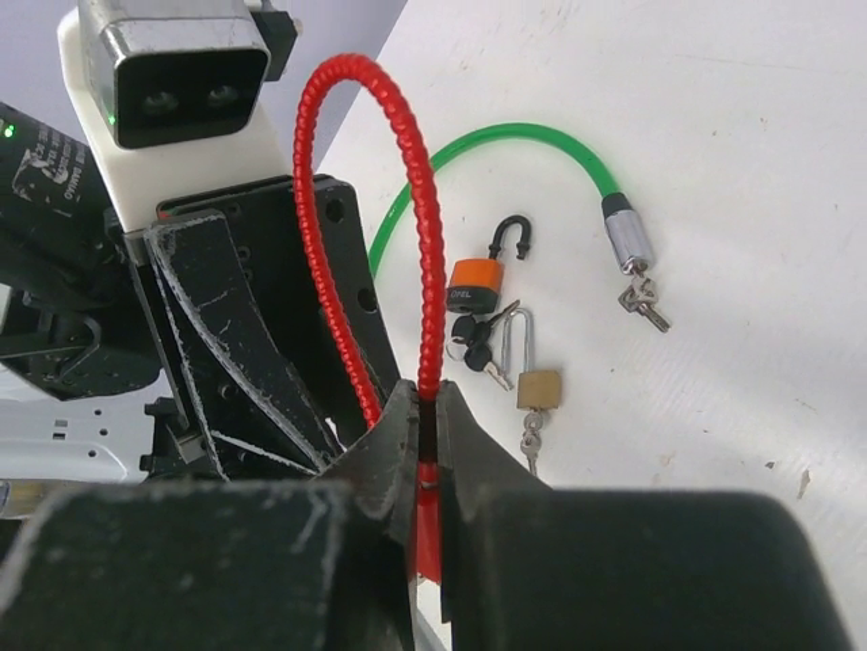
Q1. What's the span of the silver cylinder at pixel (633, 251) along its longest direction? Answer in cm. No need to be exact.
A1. About 4 centimetres, I think.

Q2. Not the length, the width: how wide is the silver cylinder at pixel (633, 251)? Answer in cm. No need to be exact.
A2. 2 centimetres or so.

